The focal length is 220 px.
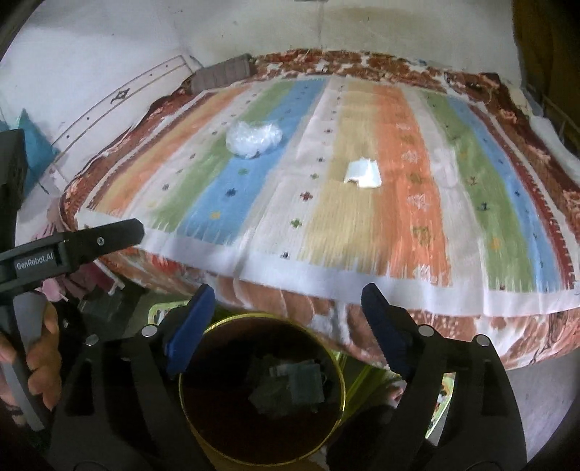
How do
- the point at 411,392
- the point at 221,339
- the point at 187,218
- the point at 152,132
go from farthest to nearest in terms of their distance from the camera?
1. the point at 152,132
2. the point at 187,218
3. the point at 221,339
4. the point at 411,392

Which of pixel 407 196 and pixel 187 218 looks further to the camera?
pixel 187 218

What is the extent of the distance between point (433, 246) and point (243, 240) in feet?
0.918

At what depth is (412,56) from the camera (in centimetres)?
74.2

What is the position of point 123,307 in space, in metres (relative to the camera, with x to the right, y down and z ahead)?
(-0.773, 0.368, 0.794)

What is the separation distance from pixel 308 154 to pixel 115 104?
1165 millimetres

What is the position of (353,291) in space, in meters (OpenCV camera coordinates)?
(0.081, 0.076, 0.259)

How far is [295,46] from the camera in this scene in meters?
0.949

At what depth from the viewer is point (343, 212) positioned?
1.077ft

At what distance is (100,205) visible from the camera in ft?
1.570

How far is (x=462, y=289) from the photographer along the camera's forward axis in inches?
8.72

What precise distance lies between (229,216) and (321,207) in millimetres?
151

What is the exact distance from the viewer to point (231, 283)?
1.006 feet

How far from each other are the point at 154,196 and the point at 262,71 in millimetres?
916

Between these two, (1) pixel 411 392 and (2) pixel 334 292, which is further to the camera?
(2) pixel 334 292

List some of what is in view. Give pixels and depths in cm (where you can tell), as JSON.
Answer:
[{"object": "bin", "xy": [182, 398]}, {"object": "plastic wad", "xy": [254, 138], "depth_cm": 41.5}]

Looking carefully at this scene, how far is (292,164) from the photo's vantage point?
42.3 cm

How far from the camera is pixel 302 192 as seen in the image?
36.7 centimetres
